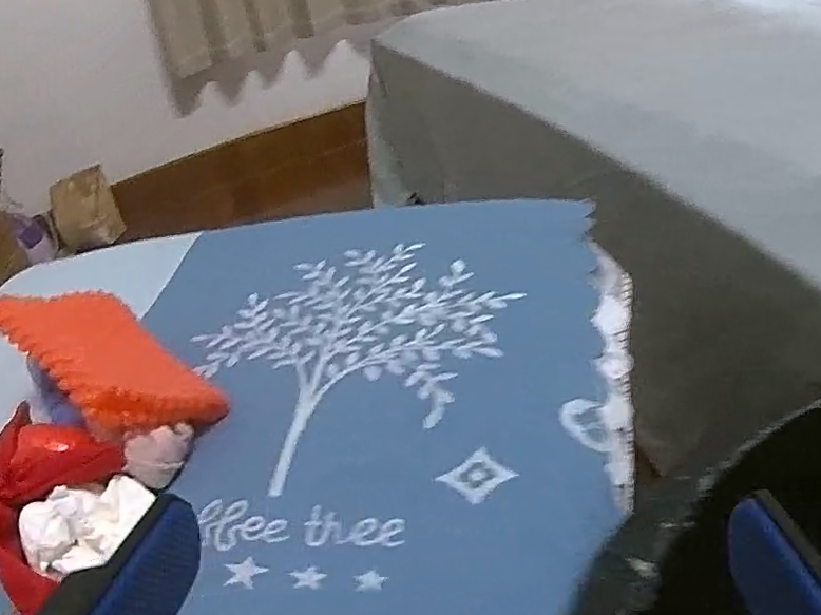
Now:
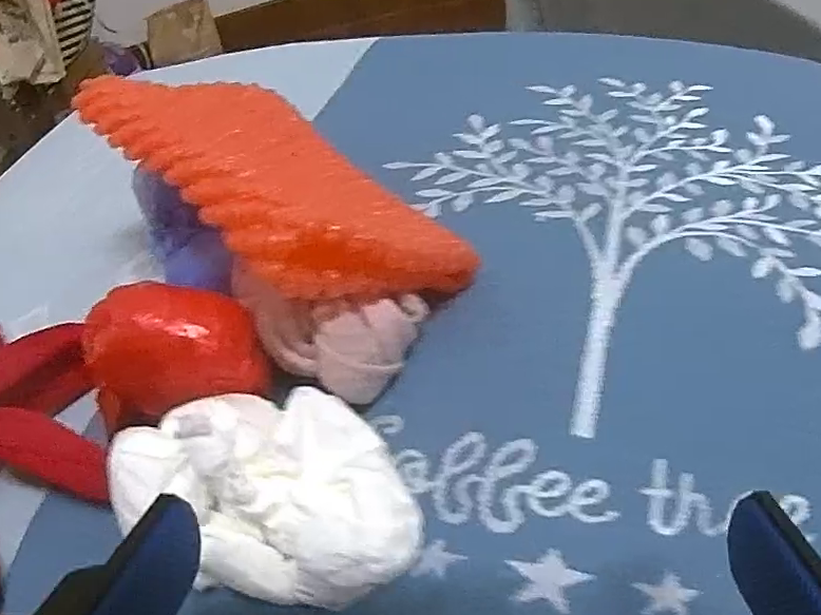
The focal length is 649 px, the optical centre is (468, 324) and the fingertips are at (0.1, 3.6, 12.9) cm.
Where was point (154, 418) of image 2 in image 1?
[43, 495]
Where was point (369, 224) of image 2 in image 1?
[146, 384]
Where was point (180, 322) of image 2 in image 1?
[54, 442]
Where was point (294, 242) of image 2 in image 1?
[99, 397]
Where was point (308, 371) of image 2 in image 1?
[124, 468]
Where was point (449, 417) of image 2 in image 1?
[205, 492]
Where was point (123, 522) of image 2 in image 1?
[30, 551]
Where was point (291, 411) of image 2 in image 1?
[111, 487]
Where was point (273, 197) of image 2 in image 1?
[89, 373]
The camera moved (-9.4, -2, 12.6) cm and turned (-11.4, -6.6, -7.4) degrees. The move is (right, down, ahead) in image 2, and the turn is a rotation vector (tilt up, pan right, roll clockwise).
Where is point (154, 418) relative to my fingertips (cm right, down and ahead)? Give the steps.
In image 1: (43, 495)
Lens distortion: too large to triangulate
Depth by eye ≈ 17.2 cm
Right of the camera ≈ -9.1 cm
Down from the camera ≈ 2.7 cm
Offset = (right, down, depth) - fingertips = (-9.1, 2.7, 17.2) - (0.1, 3.6, 12.9) = (-9.2, -0.9, 4.3) cm
Between the fingers? no
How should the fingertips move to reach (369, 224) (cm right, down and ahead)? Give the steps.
In image 1: (146, 384)
Lens distortion: too large to triangulate
Depth by eye ≈ 18.3 cm
Right of the camera = (x - centre x) * depth / focal length = (369 - 468) * 18.3 / 649 = -2.8 cm
Down from the camera = (y - centre y) * depth / focal length = (224 - 324) * 18.3 / 649 = -2.8 cm
Offset = (right, down, depth) - fingertips = (-2.8, -2.8, 18.3) - (0.1, 3.6, 12.9) = (-2.9, -6.4, 5.4) cm
Between the fingers? no
